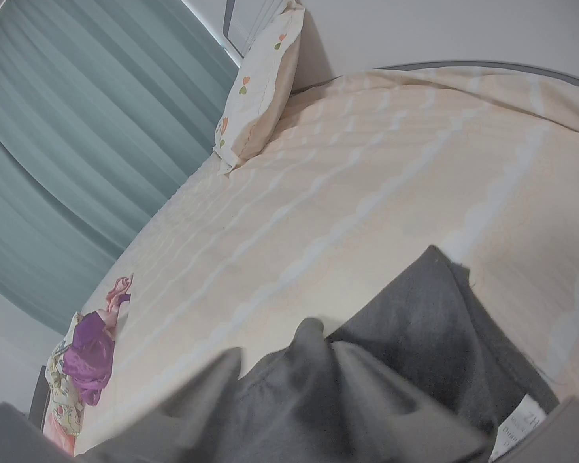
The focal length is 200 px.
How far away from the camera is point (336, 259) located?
0.486 feet

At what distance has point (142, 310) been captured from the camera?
0.986 ft

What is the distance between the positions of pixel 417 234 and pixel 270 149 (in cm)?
35.7

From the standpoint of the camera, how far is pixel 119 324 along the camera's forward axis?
0.34m

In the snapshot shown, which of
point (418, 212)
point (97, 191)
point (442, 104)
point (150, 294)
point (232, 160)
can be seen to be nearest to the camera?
point (418, 212)

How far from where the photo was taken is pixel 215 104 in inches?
46.98

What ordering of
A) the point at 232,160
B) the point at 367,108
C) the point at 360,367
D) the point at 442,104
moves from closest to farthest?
1. the point at 360,367
2. the point at 442,104
3. the point at 367,108
4. the point at 232,160

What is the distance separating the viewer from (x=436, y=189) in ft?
0.44

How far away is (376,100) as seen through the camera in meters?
0.29

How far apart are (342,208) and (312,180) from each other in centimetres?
7.4

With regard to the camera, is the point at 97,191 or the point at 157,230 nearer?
the point at 157,230

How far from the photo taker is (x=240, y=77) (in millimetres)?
417

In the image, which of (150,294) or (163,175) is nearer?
(150,294)

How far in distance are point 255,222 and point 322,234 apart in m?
0.10

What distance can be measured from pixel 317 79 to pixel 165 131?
1.10 meters

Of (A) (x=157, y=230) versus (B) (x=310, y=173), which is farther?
(A) (x=157, y=230)

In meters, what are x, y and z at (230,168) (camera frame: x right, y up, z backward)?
(-0.131, 0.141, -0.435)

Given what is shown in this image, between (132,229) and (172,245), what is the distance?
1.27 meters

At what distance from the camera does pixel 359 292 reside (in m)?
0.12

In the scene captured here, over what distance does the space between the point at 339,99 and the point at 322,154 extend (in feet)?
0.65

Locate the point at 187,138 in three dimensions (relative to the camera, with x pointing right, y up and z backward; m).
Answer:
(-0.669, 0.626, -1.208)

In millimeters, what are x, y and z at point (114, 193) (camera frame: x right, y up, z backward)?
(-1226, 285, -1144)

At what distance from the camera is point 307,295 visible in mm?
142
